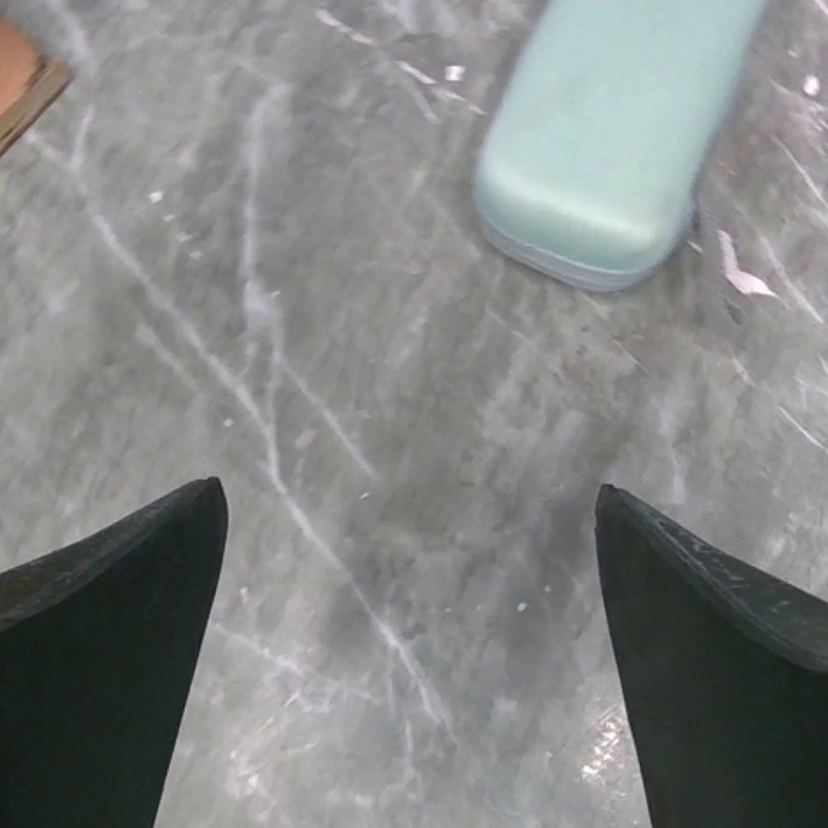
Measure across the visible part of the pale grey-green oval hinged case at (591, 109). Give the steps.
Actual size ≈ 6.9 cm
Opposite edges: (510, 80), (707, 151)
Size in the image = sqrt((707 - 510)^2 + (151 - 80)^2) = 209 px
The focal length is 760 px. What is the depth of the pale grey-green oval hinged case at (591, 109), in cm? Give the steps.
Distance from the camera = focal length * actual size / size in the image = 760 * 6.9 / 209 = 25.1 cm
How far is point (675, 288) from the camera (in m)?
0.286
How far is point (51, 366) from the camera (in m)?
0.283
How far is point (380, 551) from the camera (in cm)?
27.1
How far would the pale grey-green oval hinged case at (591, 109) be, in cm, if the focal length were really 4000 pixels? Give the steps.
Distance from the camera = focal length * actual size / size in the image = 4000 * 6.9 / 209 = 132.1 cm
